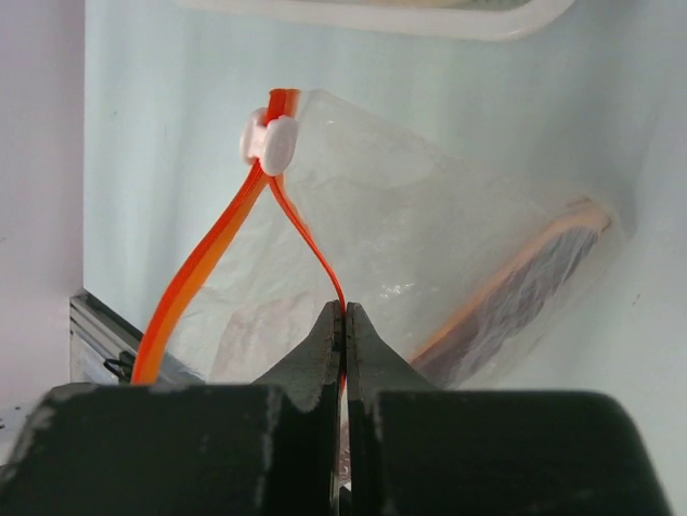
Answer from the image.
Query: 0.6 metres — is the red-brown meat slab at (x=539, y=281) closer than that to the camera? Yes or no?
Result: yes
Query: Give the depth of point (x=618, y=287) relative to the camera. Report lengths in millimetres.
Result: About 287 millimetres.
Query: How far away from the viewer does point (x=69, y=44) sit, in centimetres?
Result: About 70.1 centimetres.
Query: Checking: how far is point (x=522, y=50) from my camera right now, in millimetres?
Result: It's about 303 millimetres away.
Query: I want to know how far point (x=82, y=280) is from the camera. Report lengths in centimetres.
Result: About 79.0 centimetres.
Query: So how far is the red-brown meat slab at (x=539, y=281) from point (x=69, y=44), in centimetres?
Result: Roughly 80.8 centimetres.
